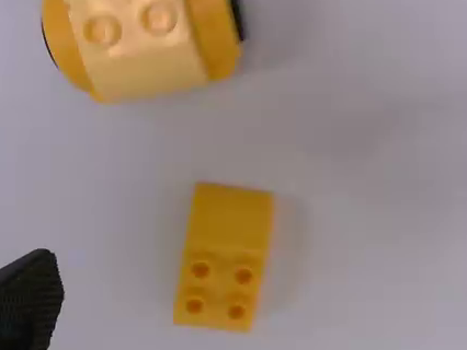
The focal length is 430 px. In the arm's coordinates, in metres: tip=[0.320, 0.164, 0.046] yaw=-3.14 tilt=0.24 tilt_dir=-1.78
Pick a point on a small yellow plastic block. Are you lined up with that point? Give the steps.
Small yellow plastic block: at (228, 241)
Where the gripper would land: (254, 154)
Offset right in the image: about -0.010 m
Offset up in the image: about -0.028 m
Image right, in the arm's axes = (cos(yaw), sin(yaw)) = (cos(-3.14), sin(-3.14)) = (-1.000, -0.002)
Image up, in the arm's axes = (-sin(yaw), cos(yaw)) = (0.002, -1.000)
Move = offset right * image right + offset up * image up = -0.010 * (-1.000, -0.002) + (-0.028) * (0.002, -1.000) = (0.010, 0.028) m
New position = tip + move = (0.320, 0.164) + (0.010, 0.028) = (0.330, 0.192) m
Distance to move = sqrt(0.010^2 + 0.028^2) = 0.030 m
Lined up (within 0.02 m)? 0.030 >= 0.02, so no
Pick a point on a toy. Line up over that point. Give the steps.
Toy: at (140, 10)
Where the gripper would land: (254, 154)
Offset right in the image: about -0.033 m
Offset up in the image: about 0.057 m
Image right, in the arm's axes = (cos(yaw), sin(yaw)) = (cos(-3.14), sin(-3.14)) = (-1.000, -0.002)
Image up, in the arm's axes = (-sin(yaw), cos(yaw)) = (0.002, -1.000)
Move = offset right * image right + offset up * image up = -0.033 * (-1.000, -0.002) + 0.057 * (0.002, -1.000) = (0.033, -0.057) m
New position = tip + move = (0.320, 0.164) + (0.033, -0.057) = (0.353, 0.107) m
Distance to move = sqrt(0.033^2 + (-0.057)^2) = 0.066 m
Already lined up (within 0.02 m)? 0.066 >= 0.02, so no
